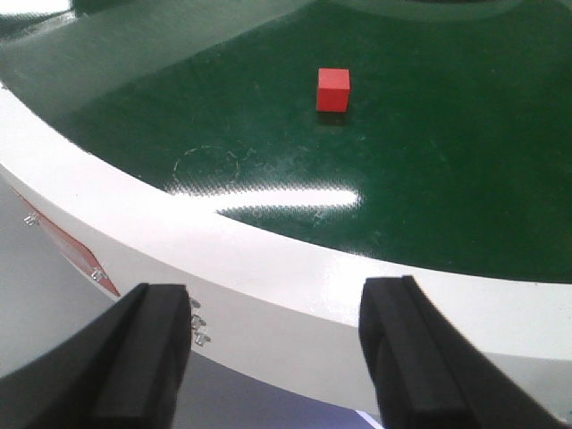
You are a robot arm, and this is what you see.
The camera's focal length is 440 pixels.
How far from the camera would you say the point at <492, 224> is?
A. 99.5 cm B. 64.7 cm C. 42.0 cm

C

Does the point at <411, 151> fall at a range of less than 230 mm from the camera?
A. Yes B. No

B

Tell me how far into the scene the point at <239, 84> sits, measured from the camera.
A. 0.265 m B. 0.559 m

B

